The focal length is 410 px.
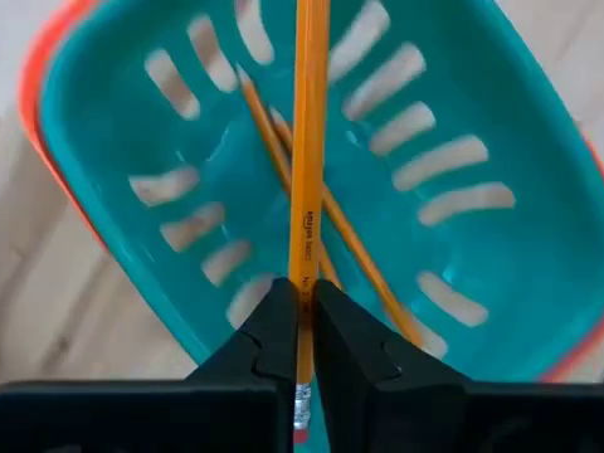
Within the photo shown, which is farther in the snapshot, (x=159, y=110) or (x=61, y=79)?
(x=159, y=110)

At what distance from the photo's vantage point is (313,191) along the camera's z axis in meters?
0.099

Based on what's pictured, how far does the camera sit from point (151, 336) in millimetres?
237

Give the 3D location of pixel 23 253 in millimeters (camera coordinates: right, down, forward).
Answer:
(-163, 16, 225)

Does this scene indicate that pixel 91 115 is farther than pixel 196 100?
No

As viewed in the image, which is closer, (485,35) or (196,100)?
(485,35)

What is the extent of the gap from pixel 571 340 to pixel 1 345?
0.292 metres

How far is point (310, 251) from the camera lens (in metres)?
0.100

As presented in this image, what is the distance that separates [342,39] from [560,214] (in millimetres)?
143

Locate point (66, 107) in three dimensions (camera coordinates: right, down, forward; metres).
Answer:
(-0.086, -0.043, 0.142)

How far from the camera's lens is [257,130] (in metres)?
0.234

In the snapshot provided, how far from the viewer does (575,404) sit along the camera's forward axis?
0.120 feet

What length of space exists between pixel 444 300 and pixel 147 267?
0.182 metres

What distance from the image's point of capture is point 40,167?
223mm

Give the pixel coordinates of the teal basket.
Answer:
(373, 189)

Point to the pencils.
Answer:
(307,150)

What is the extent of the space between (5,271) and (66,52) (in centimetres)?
15.2

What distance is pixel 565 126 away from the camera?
0.153 metres

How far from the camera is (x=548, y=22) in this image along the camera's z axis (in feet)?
0.823
